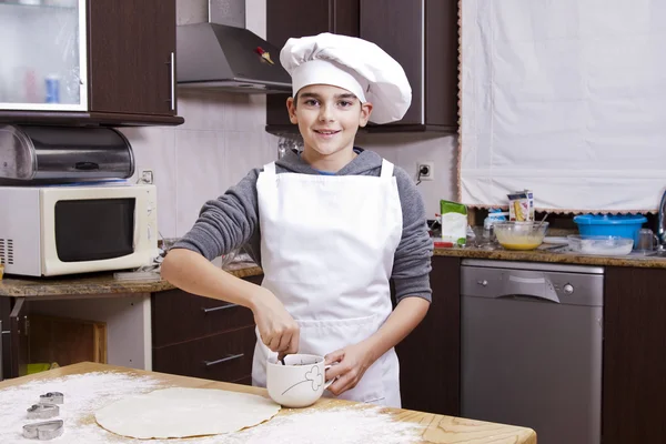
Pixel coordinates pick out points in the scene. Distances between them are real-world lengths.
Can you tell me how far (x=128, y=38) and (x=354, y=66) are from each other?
4.88 feet

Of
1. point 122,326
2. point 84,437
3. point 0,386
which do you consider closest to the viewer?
point 84,437

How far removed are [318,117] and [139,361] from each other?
4.20 ft

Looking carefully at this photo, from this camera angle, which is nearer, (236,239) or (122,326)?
(236,239)

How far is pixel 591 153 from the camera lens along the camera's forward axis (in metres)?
3.57

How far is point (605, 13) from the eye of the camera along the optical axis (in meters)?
3.48

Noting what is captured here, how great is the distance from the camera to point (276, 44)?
4.04 meters

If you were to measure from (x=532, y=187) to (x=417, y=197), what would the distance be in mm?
1956

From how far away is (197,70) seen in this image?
10.9 feet

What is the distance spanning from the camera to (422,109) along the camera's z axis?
12.2ft

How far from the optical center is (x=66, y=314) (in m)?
2.93

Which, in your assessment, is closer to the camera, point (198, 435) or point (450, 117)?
point (198, 435)

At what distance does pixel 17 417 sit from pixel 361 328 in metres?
0.73

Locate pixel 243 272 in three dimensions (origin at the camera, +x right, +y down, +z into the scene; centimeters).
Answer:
(-31, 18, 303)

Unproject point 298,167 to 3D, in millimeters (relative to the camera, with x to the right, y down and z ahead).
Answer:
(-74, -117, 1852)

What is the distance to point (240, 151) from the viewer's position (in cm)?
388

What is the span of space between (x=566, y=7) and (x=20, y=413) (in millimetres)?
2903

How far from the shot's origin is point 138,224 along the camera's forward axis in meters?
2.92

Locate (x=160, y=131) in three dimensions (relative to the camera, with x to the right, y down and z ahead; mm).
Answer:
(-688, -360, 3471)

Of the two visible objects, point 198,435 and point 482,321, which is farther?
point 482,321

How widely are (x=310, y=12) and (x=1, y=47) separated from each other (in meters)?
1.53

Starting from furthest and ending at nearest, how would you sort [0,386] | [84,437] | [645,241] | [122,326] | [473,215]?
[473,215] > [645,241] > [122,326] > [0,386] > [84,437]

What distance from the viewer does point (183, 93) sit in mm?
3572
